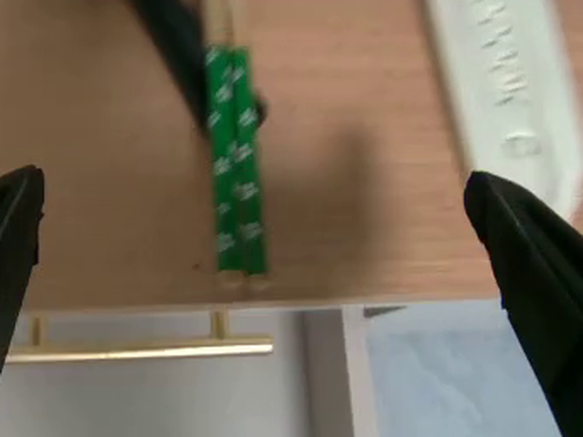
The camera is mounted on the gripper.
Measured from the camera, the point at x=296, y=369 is 22 inches away.
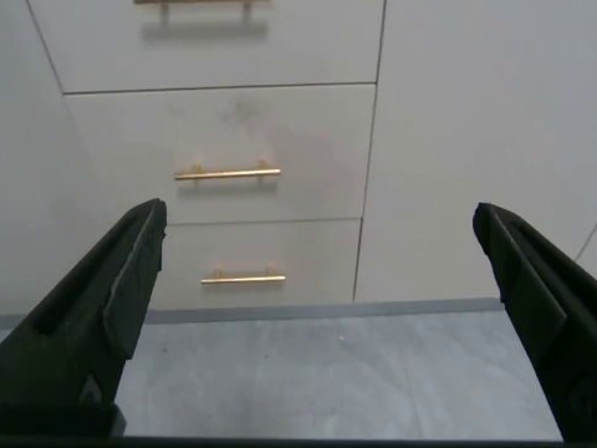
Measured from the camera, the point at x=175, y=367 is 32 inches away.
